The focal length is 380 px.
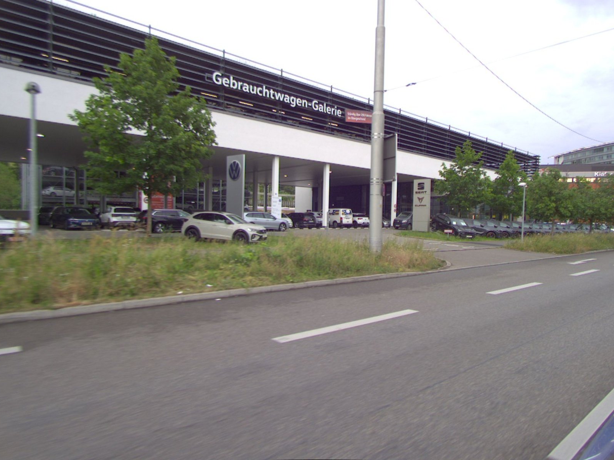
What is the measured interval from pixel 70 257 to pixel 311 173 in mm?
38933

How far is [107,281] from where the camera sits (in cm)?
754

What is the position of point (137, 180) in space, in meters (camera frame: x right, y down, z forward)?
(-7.11, -2.01, 16.34)

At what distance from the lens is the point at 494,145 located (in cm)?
5912

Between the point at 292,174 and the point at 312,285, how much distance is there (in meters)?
40.7

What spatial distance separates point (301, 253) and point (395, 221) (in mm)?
31821

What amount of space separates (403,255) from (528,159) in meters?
64.0

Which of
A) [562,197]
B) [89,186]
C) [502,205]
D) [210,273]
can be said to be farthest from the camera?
[502,205]

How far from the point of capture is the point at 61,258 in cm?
795

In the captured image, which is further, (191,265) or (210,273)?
(191,265)

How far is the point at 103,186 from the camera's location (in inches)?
659

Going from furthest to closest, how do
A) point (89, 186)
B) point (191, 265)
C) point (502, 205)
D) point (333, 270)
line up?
point (502, 205) → point (89, 186) → point (333, 270) → point (191, 265)

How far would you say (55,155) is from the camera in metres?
37.1

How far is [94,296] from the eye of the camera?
7.15 m

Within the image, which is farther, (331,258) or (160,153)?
(160,153)

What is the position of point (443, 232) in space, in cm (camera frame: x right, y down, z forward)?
(1201, 24, 3314)

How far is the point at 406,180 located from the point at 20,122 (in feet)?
142

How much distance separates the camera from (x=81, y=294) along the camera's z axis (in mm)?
7046

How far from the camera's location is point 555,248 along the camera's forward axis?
23.2m

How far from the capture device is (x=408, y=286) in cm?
974

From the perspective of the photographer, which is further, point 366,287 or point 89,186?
point 89,186

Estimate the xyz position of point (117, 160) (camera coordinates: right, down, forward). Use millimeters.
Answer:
(-7850, -2796, 16095)

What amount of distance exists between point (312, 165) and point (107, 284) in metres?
32.8
